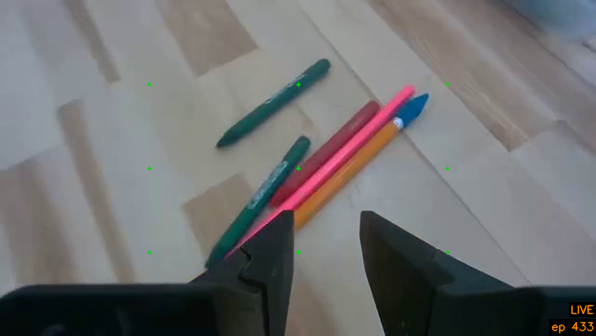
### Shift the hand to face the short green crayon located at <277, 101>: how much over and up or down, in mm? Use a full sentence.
Lining up the fingers on the short green crayon located at <277, 101> means moving them 24 mm left and 30 mm up.

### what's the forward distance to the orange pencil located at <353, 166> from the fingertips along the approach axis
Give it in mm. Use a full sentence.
The along-axis distance from the fingertips to the orange pencil located at <353, 166> works out to 62 mm.

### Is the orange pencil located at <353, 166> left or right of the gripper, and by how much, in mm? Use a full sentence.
The side offset from the fingertips to the orange pencil located at <353, 166> works out to 19 mm right.

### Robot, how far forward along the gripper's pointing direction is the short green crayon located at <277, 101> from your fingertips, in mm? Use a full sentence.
The forward offset of the short green crayon located at <277, 101> from the gripper's fingertips along the approach axis is 93 mm.

